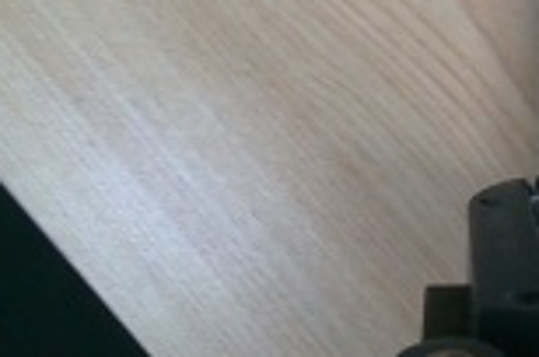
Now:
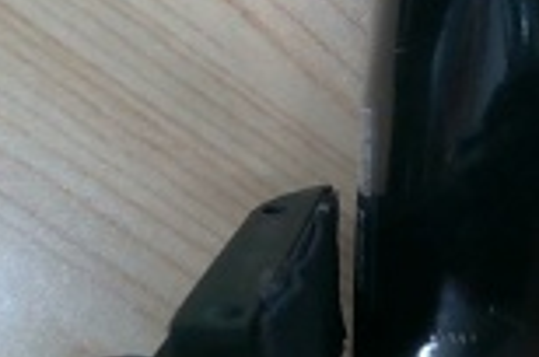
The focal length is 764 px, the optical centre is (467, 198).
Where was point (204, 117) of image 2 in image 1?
out of view
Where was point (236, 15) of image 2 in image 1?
out of view
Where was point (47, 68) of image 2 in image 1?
out of view
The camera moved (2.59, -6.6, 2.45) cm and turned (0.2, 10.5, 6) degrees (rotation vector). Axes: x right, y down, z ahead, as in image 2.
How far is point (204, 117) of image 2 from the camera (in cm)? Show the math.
Same point in image 1: out of view, so can't triangulate
Estimated depth ≈ 11.2 cm
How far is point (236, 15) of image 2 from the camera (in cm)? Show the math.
Same point in image 1: out of view, so can't triangulate
Estimated depth ≈ 11.1 cm
